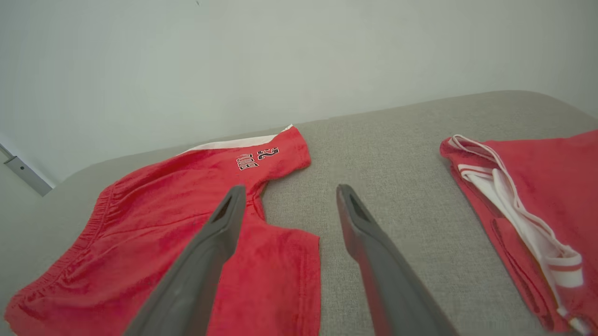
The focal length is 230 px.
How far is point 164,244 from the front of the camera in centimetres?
23.4

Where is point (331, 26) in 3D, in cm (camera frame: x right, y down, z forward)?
(6.7, -29.0, 46.7)

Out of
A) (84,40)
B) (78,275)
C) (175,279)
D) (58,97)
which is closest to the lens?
(175,279)

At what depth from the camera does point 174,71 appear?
21.71 inches

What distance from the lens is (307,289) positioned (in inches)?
7.14

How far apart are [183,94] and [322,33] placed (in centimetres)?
37.5

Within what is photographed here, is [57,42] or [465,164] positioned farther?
[57,42]

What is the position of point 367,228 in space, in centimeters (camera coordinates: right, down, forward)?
(2.4, 2.1, 8.1)

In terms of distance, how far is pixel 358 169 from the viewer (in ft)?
0.916

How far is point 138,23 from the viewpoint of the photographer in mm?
492

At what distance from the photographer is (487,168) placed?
21.5 cm

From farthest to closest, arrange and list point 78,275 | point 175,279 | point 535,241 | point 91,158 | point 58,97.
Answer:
1. point 91,158
2. point 58,97
3. point 78,275
4. point 535,241
5. point 175,279

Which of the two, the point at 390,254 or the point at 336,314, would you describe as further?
the point at 336,314

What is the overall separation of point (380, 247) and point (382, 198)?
0.174 meters

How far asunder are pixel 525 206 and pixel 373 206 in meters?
0.119

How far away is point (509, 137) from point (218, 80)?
22.11 inches

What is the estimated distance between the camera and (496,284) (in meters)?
0.162

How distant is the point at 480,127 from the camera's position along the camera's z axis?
0.305 meters

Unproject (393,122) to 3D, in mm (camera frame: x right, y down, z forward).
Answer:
(149, -71, 360)

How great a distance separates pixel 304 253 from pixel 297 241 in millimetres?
11

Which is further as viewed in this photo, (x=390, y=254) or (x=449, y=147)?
(x=449, y=147)

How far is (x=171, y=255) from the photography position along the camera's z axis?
0.220 meters

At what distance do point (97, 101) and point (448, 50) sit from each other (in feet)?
2.914
